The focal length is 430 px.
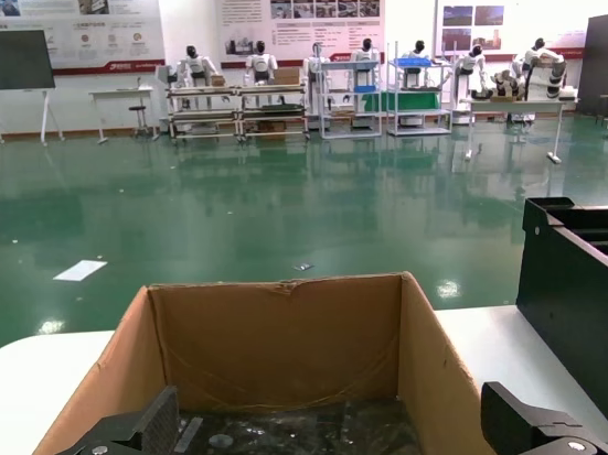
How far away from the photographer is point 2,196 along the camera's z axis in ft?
13.49

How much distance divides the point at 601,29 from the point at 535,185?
4.24 metres

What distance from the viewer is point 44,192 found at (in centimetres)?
418.2

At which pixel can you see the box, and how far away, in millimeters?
(285, 339), 410 millimeters

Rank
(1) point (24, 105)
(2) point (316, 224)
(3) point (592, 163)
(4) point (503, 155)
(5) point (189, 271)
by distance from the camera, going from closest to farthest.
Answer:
(5) point (189, 271)
(2) point (316, 224)
(3) point (592, 163)
(4) point (503, 155)
(1) point (24, 105)

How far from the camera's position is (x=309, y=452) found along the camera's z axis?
376 mm

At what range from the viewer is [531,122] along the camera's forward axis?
6.51m

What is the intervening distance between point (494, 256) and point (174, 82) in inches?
208.22

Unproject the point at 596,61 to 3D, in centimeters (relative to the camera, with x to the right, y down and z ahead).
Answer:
(449.7, -256.1, 640.2)

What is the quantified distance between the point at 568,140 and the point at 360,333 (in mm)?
6084

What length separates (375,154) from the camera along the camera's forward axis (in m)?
5.17

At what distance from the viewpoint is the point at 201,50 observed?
252.13 inches

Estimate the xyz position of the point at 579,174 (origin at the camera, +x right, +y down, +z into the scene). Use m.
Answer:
(2.584, -0.495, 3.945)

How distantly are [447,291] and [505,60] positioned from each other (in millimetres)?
5896

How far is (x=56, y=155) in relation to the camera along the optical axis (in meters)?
5.64

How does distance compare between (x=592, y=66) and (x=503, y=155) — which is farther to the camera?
(x=592, y=66)

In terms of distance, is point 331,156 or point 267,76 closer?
point 331,156

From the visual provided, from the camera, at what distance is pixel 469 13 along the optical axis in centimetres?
639.2
